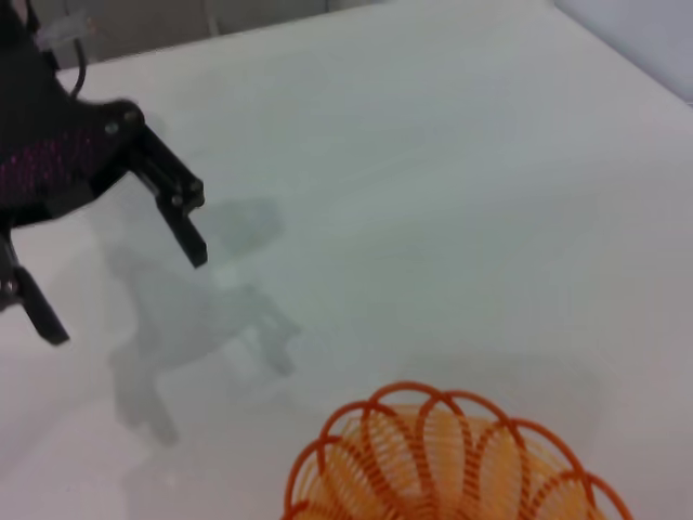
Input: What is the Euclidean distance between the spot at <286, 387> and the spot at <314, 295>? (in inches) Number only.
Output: 3
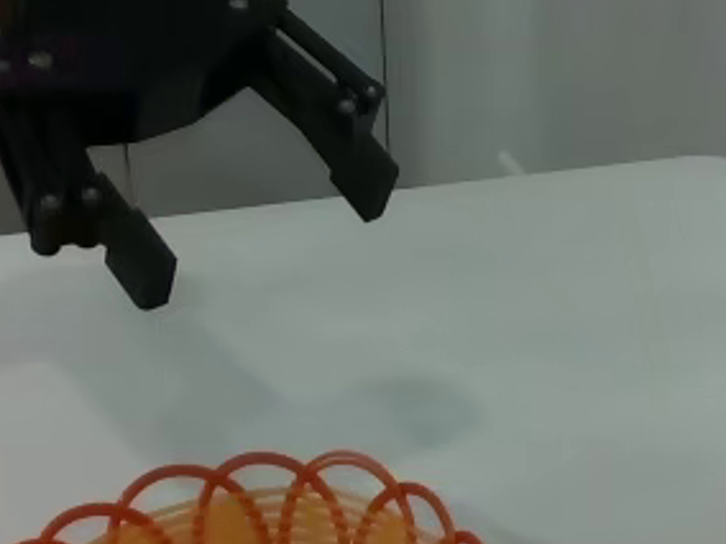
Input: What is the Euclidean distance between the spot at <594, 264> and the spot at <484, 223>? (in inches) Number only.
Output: 3
